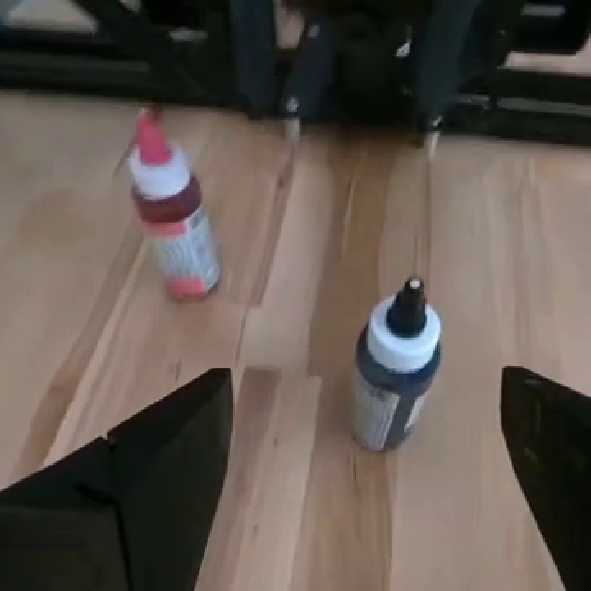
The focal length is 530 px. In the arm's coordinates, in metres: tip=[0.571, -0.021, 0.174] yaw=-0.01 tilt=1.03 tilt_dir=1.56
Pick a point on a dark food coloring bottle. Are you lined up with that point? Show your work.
Dark food coloring bottle: pixel (399, 342)
Spot straight below the gripper: (347, 566)
Error right in the image ≈ 0.017 m
Error up in the image ≈ 0.057 m
Image right, in the arm's axes = (cos(yaw), sin(yaw)) = (cos(-0.01), sin(-0.01)) = (1.000, -0.010)
Image up, in the arm's axes = (-sin(yaw), cos(yaw)) = (0.010, 1.000)
Move = error right × image right + error up × image up = 0.017 × (1.000, -0.010) + 0.057 × (0.010, 1.000) = (0.018, 0.057) m
New position = tip + move = (0.571, -0.021) + (0.018, 0.057) = (0.589, 0.036) m
Distance to move = √(0.018² + 0.057²) = 0.060 m
Lined up (within 0.02 m)? 0.060 ≥ 0.02, so no
